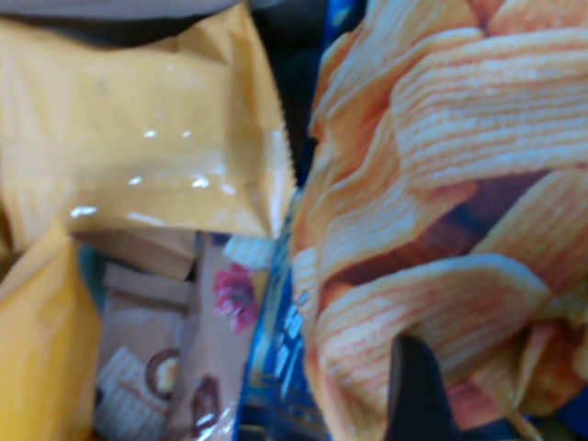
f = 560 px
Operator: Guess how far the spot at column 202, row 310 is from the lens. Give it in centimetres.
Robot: Depth: 19.8 centimetres.
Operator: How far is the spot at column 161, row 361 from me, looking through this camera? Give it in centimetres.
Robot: About 20.6 centimetres from the camera.
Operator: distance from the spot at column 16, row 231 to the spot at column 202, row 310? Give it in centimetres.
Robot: About 6.6 centimetres apart.
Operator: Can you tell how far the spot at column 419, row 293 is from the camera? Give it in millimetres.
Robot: I'd say 116 millimetres.
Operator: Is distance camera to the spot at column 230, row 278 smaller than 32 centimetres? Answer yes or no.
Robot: yes
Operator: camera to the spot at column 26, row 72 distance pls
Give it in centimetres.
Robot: Its depth is about 17.3 centimetres.
